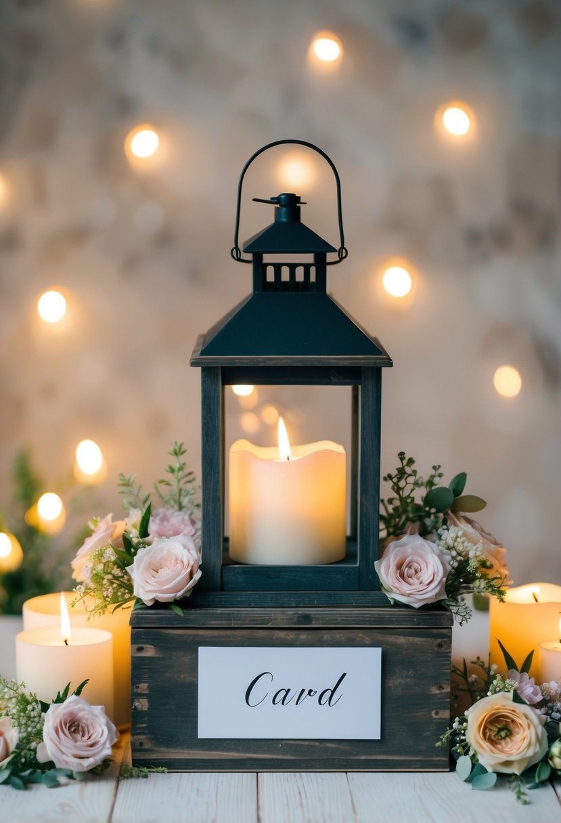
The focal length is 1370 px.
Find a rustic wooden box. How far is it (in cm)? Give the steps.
Position in the image: (291, 627)
Edge pixels: (133, 686), (449, 686)
Size in pixels = 449 - 133 = 316 px
True size ~ 26.2 cm
Distance from the camera = focal length * true size / size in pixels = 1370 * 26.2 / 316 = 113.6 cm
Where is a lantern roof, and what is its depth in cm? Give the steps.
Position in the image: (288, 334)
Edge pixels: (202, 336), (380, 344)
Size in pixels = sqrt((380 - 202)**2 + (344 - 336)**2) = 178 px
True size ~ 14.8 cm
Distance from the camera = focal length * true size / size in pixels = 1370 * 14.8 / 178 = 113.9 cm
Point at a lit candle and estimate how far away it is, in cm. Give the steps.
Position in the image: (287, 503)
Edge pixels: (281, 417), (290, 564)
Size in pixels = sqrt((290 - 281)**2 + (564 - 417)**2) = 147 px
True size ~ 12.6 cm
Distance from the camera = focal length * true size / size in pixels = 1370 * 12.6 / 147 = 117.4 cm
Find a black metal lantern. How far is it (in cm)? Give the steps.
Position in the image: (289, 357)
Edge pixels: (289, 140), (293, 604)
Size in pixels = sqrt((293 - 289)**2 + (604 - 140)**2) = 464 px
True size ~ 39.1 cm
Distance from the camera = focal length * true size / size in pixels = 1370 * 39.1 / 464 = 115.4 cm
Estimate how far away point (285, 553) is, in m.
1.17
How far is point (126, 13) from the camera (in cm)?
156.3
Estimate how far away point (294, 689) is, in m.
1.14
